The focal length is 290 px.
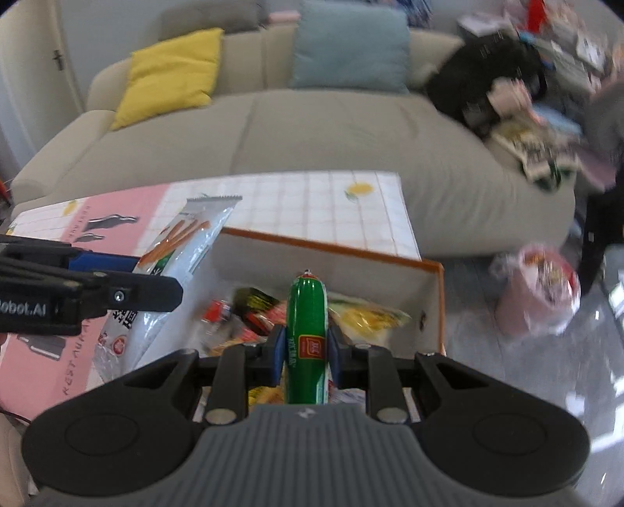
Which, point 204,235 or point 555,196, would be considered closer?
point 204,235

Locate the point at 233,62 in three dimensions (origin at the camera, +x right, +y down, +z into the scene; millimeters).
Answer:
(-311, -827, 975)

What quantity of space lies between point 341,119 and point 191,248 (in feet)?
2.417

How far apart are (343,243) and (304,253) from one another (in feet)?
0.504

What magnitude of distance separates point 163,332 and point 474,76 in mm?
1026

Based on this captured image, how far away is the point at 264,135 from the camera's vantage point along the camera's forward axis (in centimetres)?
72.5

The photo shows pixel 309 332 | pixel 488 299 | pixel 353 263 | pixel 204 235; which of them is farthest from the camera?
pixel 488 299

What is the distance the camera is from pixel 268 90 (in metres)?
1.050

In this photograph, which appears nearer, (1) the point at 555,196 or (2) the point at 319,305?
(2) the point at 319,305

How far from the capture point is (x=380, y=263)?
30.6 cm

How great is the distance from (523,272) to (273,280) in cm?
64.4

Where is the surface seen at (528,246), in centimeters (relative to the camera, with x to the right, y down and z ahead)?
(63.2, -4.7, 66.4)

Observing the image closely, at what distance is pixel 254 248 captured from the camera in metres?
0.344

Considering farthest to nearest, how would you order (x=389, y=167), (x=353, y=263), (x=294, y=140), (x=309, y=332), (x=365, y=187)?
(x=294, y=140) → (x=389, y=167) → (x=365, y=187) → (x=353, y=263) → (x=309, y=332)

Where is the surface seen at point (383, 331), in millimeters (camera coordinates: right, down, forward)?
(77, 70, 288)

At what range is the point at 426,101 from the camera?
855mm

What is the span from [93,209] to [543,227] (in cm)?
124.6

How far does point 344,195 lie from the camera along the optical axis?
1.800 ft

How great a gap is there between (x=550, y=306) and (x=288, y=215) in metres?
0.667

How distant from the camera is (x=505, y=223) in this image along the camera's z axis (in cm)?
66.5

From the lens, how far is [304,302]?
140mm

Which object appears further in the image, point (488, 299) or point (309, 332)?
point (488, 299)

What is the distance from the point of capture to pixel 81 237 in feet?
1.691
